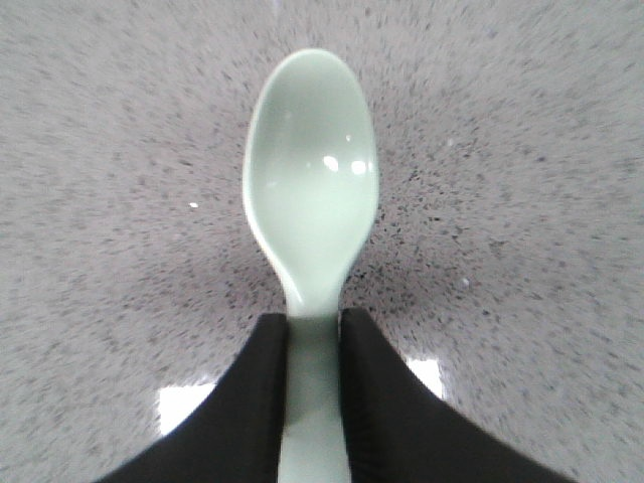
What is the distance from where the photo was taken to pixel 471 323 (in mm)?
246

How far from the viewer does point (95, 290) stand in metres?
0.253

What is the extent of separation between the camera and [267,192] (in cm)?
12.3

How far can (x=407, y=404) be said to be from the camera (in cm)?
7.8

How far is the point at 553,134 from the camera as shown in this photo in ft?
0.838

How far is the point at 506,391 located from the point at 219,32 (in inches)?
9.21

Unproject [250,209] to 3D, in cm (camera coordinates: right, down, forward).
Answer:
(-1.5, -0.3, 12.3)

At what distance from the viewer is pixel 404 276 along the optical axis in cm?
25.0

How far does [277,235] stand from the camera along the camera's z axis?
0.402 ft

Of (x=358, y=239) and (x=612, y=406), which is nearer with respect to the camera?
(x=358, y=239)

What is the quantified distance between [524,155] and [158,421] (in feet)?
0.741

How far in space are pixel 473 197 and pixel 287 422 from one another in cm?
17.1

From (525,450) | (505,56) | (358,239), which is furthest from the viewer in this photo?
(505,56)

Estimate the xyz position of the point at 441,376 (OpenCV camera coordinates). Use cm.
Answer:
(6.3, 7.6, 24.4)

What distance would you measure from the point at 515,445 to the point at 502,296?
2.76 inches

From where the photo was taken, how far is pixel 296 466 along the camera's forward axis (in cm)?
11.8

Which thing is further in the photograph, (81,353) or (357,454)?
(81,353)

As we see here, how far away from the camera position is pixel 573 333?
0.244 metres

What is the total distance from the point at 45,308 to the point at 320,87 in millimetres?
201

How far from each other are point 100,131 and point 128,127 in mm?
15

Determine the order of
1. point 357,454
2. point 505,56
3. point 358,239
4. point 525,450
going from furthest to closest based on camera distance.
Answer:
point 505,56 → point 525,450 → point 358,239 → point 357,454

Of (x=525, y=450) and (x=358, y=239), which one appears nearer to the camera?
(x=358, y=239)

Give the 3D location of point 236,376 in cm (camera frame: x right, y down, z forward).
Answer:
(-1.3, 2.7, 8.7)
